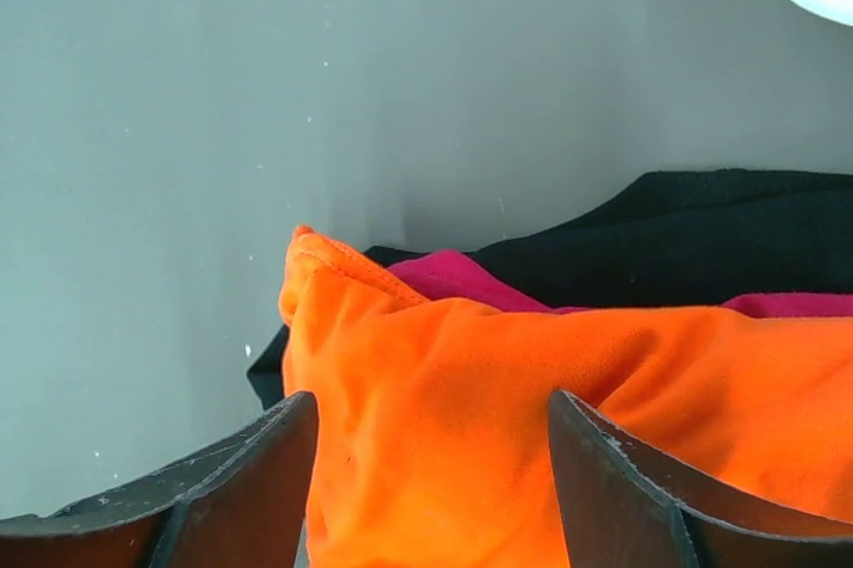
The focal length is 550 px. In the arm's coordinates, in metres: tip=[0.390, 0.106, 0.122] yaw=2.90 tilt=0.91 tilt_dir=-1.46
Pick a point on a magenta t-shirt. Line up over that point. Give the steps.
Magenta t-shirt: at (446, 278)
Where the gripper would land: (450, 396)
Offset right in the picture ≈ -0.027 m
Offset up in the picture ≈ 0.038 m
Picture right, in the arm's axes = (cos(yaw), sin(yaw)) = (cos(2.90), sin(2.90)) = (-0.971, 0.239)
Picture up, in the arm's axes = (-sin(yaw), cos(yaw)) = (-0.239, -0.971)
Move = offset right × picture right + offset up × picture up = -0.027 × (-0.971, 0.239) + 0.038 × (-0.239, -0.971) = (0.017, -0.043) m
Target = tip + move = (0.390, 0.106) + (0.017, -0.043) = (0.407, 0.063) m
Distance to move = √(0.017² + (-0.043)²) = 0.046 m
Lined up before the move (within 0.02 m)? 0.046 ≥ 0.02, so no
